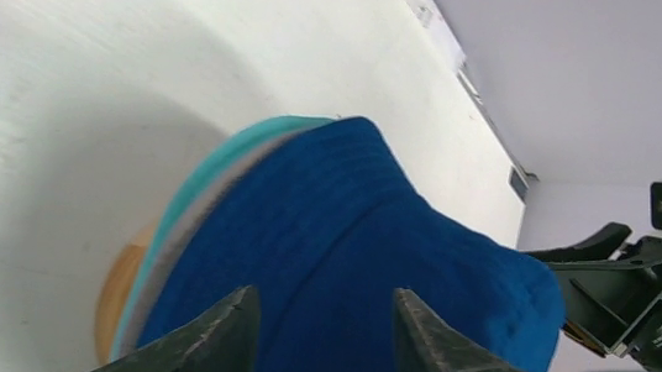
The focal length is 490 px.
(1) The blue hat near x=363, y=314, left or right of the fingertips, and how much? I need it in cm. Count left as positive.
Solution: -1.4
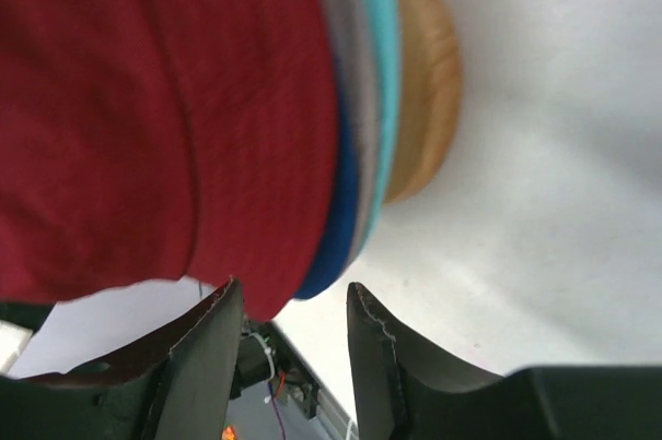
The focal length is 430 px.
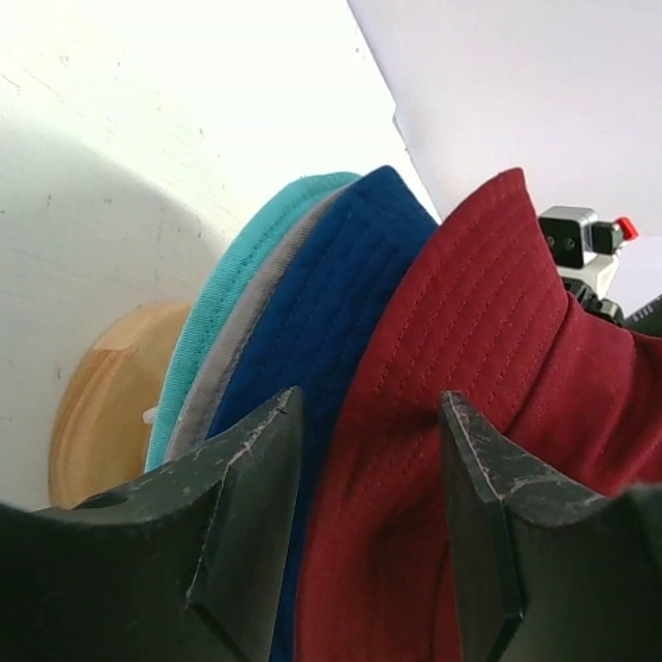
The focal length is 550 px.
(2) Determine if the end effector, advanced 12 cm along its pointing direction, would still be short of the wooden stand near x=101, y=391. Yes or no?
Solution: No.
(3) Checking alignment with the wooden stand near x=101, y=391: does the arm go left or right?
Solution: left
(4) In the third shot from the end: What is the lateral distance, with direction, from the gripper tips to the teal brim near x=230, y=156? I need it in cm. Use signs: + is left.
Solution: +4.4
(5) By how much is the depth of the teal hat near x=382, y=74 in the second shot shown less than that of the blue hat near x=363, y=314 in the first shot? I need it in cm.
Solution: 3.4
